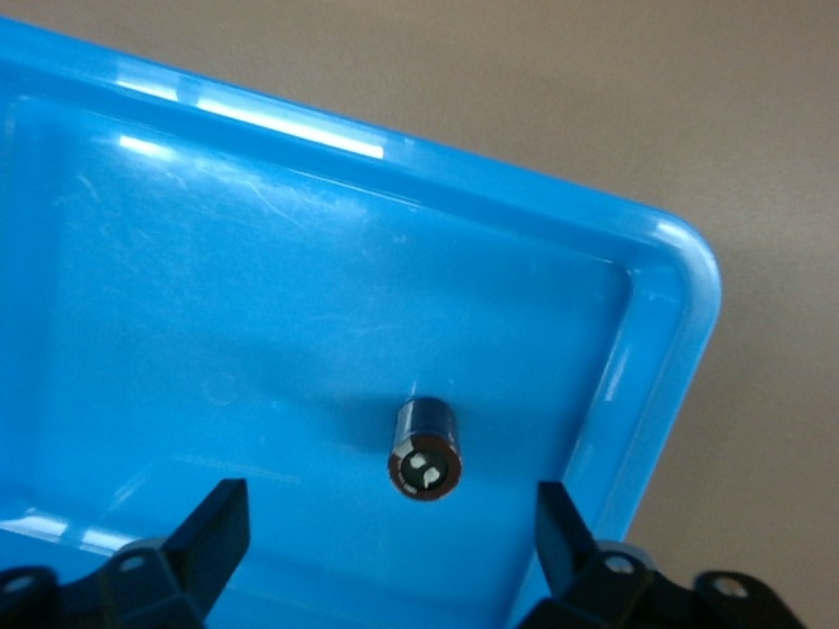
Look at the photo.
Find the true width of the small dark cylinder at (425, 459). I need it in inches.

roughly 1.0 inches

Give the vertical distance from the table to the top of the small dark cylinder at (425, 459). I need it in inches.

roughly 1.7 inches

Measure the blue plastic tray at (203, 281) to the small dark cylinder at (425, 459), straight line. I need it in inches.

roughly 5.0 inches

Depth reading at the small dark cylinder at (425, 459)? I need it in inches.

roughly 8.0 inches

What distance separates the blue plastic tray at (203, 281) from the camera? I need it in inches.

roughly 9.1 inches

